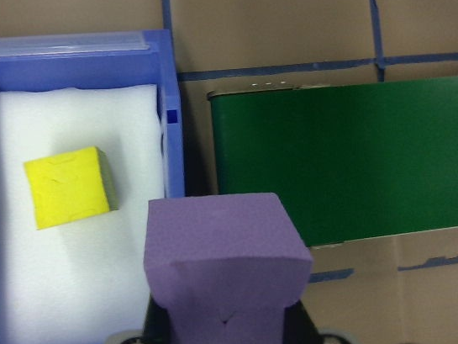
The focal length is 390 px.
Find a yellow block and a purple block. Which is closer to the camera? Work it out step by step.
Yellow block: pixel (72, 187), depth: about 32.6 cm
Purple block: pixel (229, 261), depth: about 12.9 cm
Comparison: 12.9 < 32.6
Closer: purple block
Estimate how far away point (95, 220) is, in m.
0.386
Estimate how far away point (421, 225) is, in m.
0.371
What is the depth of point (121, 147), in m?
0.393
